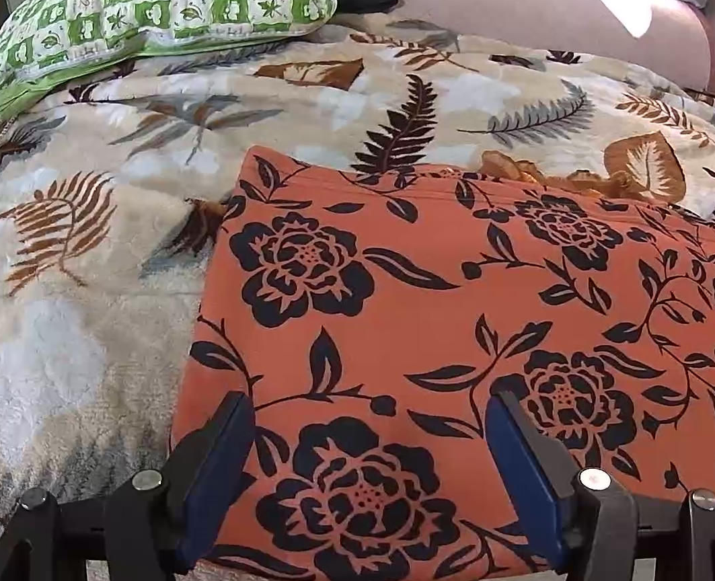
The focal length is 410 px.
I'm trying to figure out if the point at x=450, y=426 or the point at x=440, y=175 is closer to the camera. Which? point at x=450, y=426
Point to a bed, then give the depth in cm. x=31, y=339, 19.7 cm
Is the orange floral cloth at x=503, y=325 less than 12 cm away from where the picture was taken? no
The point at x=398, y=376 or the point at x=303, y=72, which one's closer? point at x=398, y=376
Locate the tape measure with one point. not in the image
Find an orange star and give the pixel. orange star not found
